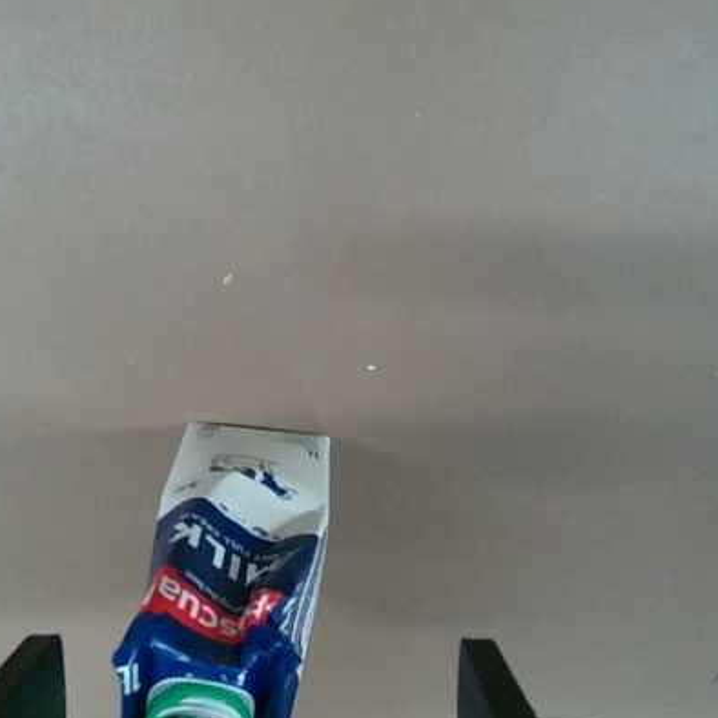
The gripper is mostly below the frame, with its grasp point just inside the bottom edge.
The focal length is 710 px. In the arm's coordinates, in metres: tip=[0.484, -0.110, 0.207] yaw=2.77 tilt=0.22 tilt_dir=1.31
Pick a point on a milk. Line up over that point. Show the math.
Milk: pixel (234, 593)
Spot straight below the gripper: (274, 410)
Error right in the image ≈ -0.013 m
Error up in the image ≈ -0.019 m
Image right, in the arm's axes = (cos(yaw), sin(yaw)) = (cos(2.77), sin(2.77)) = (-0.932, 0.363)
Image up, in the arm's axes = (-sin(yaw), cos(yaw)) = (-0.363, -0.932)
Move = error right * image right + error up * image up = -0.013 * (-0.932, 0.363) + (-0.019) * (-0.363, -0.932) = (0.019, 0.013) m
Goal = tip + move = (0.484, -0.110) + (0.019, 0.013) = (0.503, -0.097) m
Length of the move = sqrt(0.019^2 + 0.013^2) = 0.023 m
Already lined up (within 0.02 m)? 0.023 >= 0.02, so no
